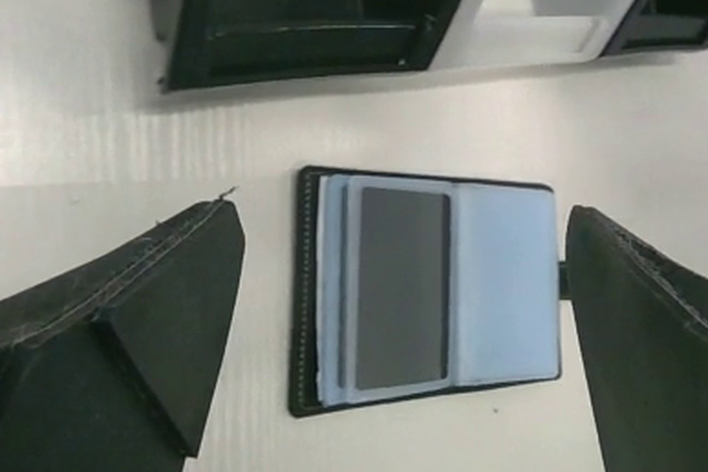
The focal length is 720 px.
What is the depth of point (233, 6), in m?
0.297
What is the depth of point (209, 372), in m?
0.128
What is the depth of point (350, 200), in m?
0.309
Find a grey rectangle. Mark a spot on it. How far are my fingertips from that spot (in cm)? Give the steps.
Where the fingertips would meet: at (401, 215), depth ≈ 15.0 cm
Grey rectangle: at (405, 244), depth ≈ 32.5 cm
Forward = object depth - fingertip depth = 32.5 - 15.0 = 17.5 cm
Right of the fingertips ≈ -0.4 cm
Down from the fingertips ≈ 3.2 cm
Straight-line distance = √(forward² + right² + down²) = √(17.5² + (-0.4)² + 3.2²) = 17.8 cm
